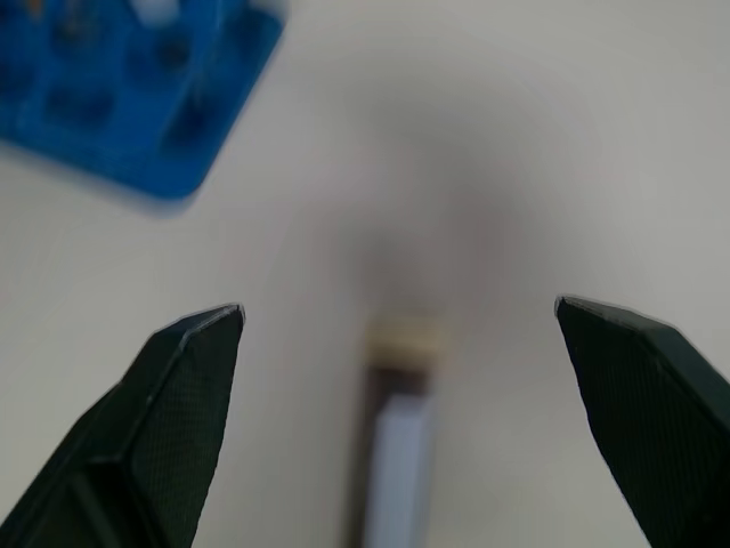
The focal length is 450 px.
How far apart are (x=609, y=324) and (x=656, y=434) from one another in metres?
0.02

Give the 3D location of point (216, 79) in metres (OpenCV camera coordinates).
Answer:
(-0.074, -0.103, 0.230)

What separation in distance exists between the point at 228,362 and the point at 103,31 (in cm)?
18.2

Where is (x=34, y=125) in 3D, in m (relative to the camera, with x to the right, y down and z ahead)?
(-0.132, -0.062, 0.179)

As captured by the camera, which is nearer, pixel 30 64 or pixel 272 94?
pixel 30 64

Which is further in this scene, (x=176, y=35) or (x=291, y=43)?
(x=291, y=43)

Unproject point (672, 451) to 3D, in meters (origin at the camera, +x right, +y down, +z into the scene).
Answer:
(0.046, 0.025, 0.064)

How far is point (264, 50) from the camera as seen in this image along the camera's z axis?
24.0 cm

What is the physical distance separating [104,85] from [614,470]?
0.713ft

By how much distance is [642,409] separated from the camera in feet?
0.23

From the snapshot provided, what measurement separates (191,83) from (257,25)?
7.9cm

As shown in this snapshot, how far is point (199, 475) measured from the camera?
7.4 cm

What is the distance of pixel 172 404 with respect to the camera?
66 mm

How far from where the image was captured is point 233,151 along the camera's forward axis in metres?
0.22

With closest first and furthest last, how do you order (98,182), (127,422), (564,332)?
(127,422), (564,332), (98,182)

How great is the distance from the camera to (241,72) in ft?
0.77

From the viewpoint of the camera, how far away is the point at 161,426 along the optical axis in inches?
2.45

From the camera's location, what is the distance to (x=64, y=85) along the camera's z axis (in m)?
0.18

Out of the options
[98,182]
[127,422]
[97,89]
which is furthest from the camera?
[98,182]

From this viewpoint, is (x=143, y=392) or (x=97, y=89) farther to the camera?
(x=97, y=89)

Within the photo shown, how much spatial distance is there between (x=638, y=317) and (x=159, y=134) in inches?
6.98

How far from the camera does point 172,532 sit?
2.55 inches

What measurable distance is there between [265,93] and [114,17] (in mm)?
73
